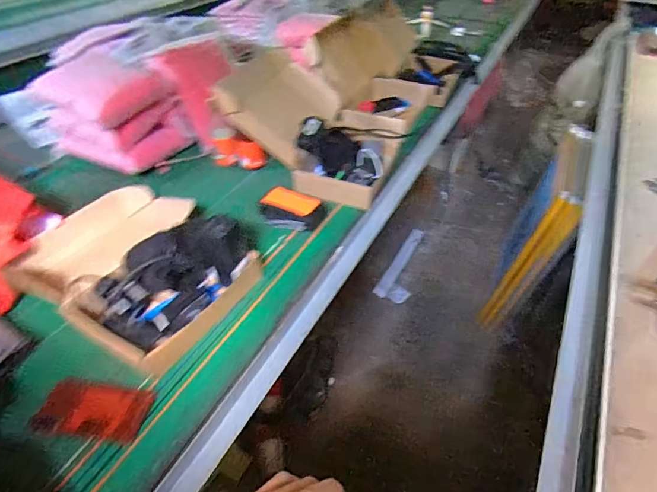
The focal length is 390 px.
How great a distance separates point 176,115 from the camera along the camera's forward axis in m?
1.134

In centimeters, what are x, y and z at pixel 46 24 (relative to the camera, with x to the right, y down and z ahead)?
(-142.0, -112.7, 215.0)

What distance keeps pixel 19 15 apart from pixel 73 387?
7.949 ft

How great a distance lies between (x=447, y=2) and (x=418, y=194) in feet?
3.701

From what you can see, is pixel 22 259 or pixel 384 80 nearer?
pixel 22 259

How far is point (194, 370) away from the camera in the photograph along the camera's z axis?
69.5cm

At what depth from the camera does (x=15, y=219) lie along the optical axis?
843 millimetres

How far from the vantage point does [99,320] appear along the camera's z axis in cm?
70.8

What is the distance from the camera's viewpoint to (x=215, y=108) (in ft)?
3.184

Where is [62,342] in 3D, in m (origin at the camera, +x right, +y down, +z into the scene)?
(-0.457, 0.167, 0.729)

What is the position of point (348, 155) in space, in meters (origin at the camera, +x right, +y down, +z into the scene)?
(0.059, -0.247, 1.067)

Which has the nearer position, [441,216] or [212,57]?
[212,57]

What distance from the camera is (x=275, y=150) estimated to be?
37.69 inches

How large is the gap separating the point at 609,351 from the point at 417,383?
36.62 inches

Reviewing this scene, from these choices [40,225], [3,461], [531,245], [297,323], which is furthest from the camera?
[531,245]

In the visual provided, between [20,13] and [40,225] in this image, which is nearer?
[40,225]

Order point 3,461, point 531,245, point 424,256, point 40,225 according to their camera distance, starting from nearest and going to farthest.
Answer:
point 3,461 → point 40,225 → point 531,245 → point 424,256

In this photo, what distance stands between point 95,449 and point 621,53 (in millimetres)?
2222

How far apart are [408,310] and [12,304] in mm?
1316

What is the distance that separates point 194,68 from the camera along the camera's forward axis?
3.701ft

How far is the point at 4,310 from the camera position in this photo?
2.583ft

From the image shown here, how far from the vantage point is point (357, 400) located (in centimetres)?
149.0

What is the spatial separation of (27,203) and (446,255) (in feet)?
5.483
